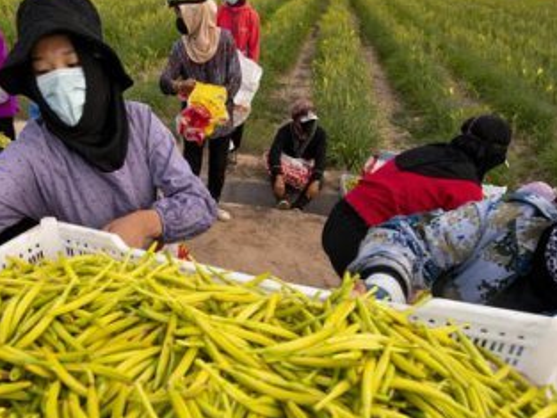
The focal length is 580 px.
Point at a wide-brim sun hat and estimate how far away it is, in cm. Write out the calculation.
Position in the image: (57, 22)
Edges: (6, 57), (100, 27)
Span in the image = √((100 − 6)² + (57 − 27)²) = 99 px
Physical span ≈ 21.9 cm
Distance from the camera = focal length × physical span ÷ span in the image = 580 × 21.9 ÷ 99 = 128.3 cm
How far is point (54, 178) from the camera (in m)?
1.370
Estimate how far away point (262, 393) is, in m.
0.879
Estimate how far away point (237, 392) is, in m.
0.852
